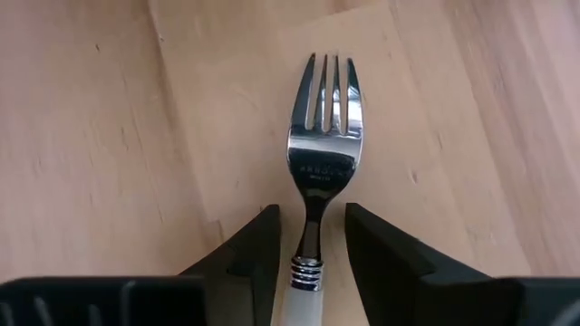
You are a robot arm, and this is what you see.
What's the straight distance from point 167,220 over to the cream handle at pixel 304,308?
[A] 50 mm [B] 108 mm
[A]
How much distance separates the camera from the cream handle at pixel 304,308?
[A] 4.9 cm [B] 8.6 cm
[B]
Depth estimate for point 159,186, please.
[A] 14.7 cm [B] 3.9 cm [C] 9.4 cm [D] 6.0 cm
[C]
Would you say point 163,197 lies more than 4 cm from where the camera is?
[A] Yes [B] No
[A]
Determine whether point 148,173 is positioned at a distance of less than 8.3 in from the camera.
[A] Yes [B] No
[A]
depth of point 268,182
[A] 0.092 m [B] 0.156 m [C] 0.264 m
[A]
